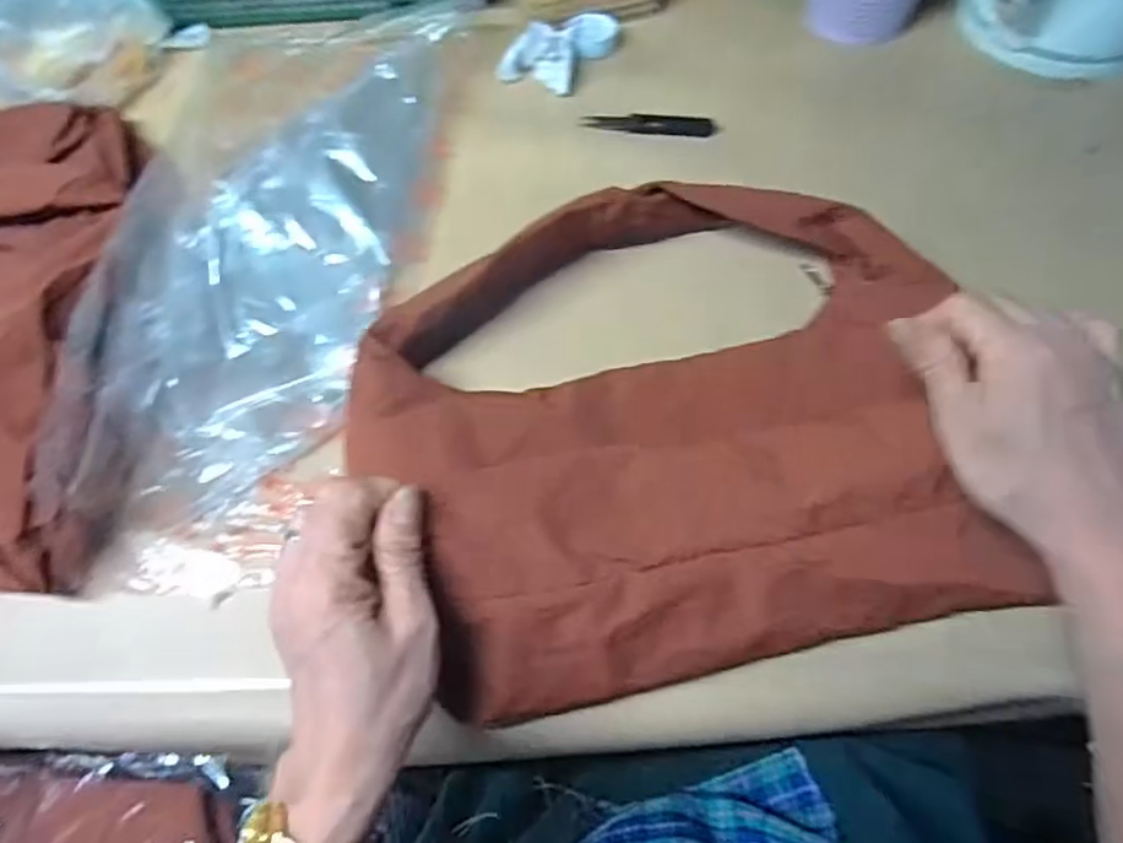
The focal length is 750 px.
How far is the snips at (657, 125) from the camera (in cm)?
59.3
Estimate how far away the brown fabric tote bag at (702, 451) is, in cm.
40.7
